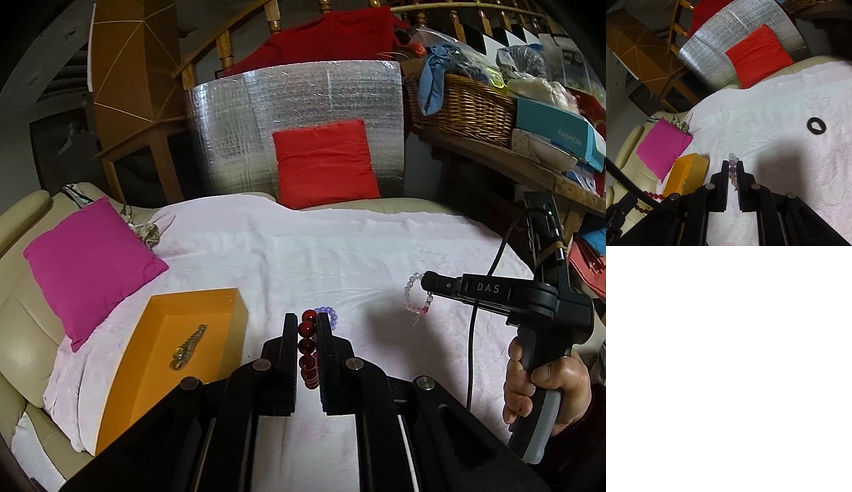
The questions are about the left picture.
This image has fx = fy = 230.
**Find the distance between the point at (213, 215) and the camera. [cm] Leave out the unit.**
72.0

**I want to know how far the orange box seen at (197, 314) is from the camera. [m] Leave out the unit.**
0.419

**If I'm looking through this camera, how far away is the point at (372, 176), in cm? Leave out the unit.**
88.8

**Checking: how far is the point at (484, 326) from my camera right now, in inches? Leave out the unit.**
11.9

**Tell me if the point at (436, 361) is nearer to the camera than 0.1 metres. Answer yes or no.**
no

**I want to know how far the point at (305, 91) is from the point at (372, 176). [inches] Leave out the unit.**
19.3

